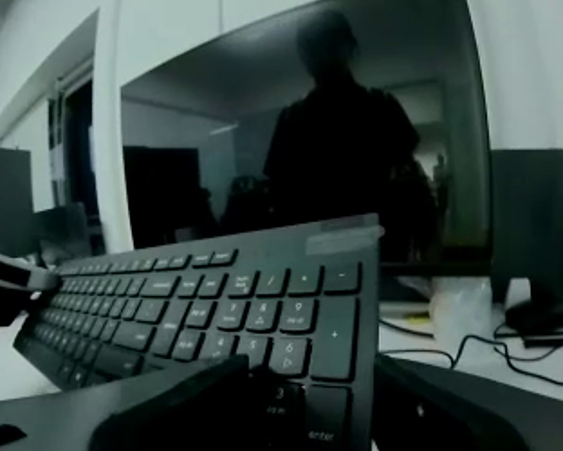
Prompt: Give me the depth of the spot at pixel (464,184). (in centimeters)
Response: 26.2 centimeters

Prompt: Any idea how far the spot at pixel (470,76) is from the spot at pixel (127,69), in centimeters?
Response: 99.4 centimeters

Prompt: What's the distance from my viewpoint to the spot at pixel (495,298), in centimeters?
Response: 35.4 centimeters

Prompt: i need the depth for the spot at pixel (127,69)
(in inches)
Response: 31.6 inches

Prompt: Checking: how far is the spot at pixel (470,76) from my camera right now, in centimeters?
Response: 24.0 centimeters

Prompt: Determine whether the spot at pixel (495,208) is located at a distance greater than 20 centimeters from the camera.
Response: yes

